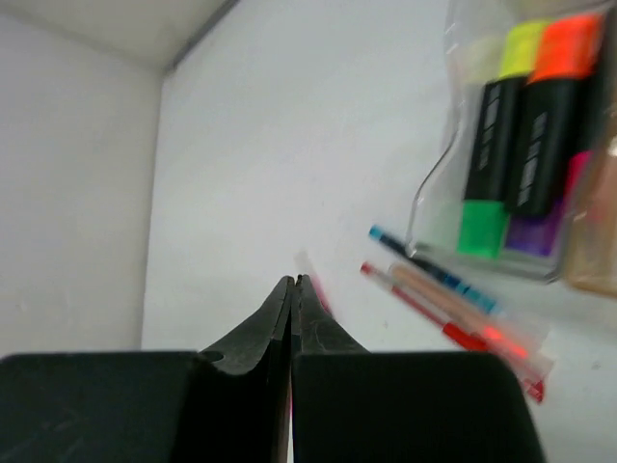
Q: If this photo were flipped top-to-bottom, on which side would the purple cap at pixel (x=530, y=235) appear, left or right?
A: Right.
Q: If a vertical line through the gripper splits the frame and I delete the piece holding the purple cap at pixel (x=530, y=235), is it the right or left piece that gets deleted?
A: Right.
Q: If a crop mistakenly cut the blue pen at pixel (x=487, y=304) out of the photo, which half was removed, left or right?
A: Right.
